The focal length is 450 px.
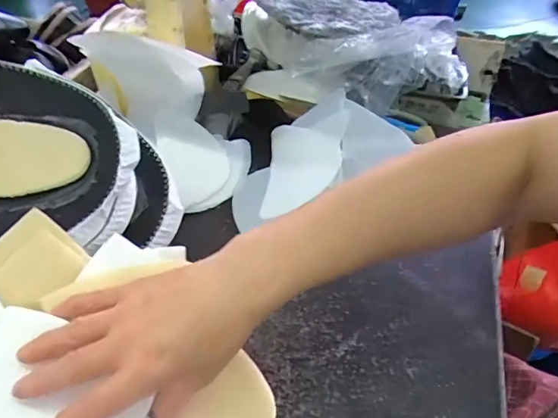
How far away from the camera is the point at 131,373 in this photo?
0.808 ft

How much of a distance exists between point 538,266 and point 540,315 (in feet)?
0.255

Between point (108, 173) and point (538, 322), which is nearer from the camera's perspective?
point (108, 173)

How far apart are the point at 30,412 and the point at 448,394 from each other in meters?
0.276

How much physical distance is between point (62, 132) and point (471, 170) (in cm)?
30.8

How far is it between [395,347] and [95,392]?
8.58 inches

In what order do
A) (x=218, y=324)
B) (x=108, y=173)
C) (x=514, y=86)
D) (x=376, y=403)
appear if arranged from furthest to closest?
(x=514, y=86) → (x=108, y=173) → (x=376, y=403) → (x=218, y=324)

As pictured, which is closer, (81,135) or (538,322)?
(81,135)

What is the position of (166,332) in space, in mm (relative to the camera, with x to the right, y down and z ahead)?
(-63, 68, 250)

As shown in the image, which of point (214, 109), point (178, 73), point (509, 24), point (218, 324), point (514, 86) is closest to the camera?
point (218, 324)

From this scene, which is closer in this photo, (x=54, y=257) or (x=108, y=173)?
(x=54, y=257)

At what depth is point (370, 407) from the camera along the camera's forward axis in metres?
0.319

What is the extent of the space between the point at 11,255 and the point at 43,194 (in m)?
0.057

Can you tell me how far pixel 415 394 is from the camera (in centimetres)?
32.6

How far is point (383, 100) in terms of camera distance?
0.555 metres

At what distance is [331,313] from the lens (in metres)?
0.373

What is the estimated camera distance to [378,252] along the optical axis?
301 millimetres

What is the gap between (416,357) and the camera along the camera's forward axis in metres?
0.347

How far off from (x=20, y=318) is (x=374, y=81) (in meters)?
0.424

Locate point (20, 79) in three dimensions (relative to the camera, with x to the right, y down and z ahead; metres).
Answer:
(-0.223, -0.112, 0.386)

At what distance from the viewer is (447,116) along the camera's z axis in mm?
577

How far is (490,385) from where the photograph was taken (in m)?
0.331

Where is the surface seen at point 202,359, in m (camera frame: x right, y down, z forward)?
(-0.043, 0.085, 0.255)
